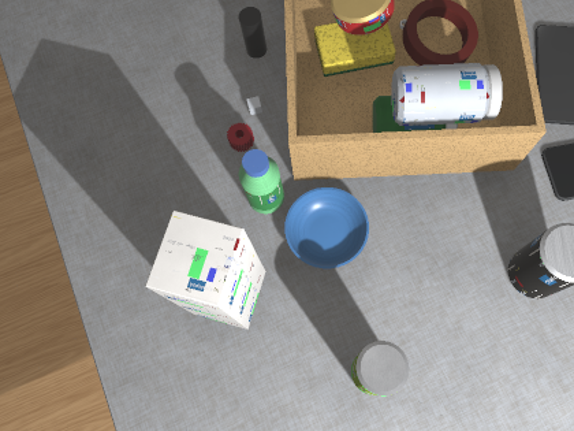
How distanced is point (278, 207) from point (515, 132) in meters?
0.311

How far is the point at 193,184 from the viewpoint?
2.547 ft

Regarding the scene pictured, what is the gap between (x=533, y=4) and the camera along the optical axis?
0.826 metres

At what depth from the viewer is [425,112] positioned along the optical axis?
2.138 ft

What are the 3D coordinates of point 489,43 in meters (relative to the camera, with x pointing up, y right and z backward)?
(0.250, 0.294, -0.795)

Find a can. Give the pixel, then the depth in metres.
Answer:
[555,260], 0.591 metres

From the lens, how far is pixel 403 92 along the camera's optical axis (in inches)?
25.31

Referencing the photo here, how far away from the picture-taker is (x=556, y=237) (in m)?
0.598

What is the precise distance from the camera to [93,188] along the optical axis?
2.573 feet

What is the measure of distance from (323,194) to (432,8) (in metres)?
0.320

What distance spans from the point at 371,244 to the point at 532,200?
0.740ft

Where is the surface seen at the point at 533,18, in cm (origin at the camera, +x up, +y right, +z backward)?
(29.6, 37.0, -81.9)

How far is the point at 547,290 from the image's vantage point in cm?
64.4

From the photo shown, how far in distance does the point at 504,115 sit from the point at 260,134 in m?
0.337

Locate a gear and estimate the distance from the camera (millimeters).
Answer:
[242, 133], 781 millimeters

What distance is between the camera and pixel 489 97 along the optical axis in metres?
0.644
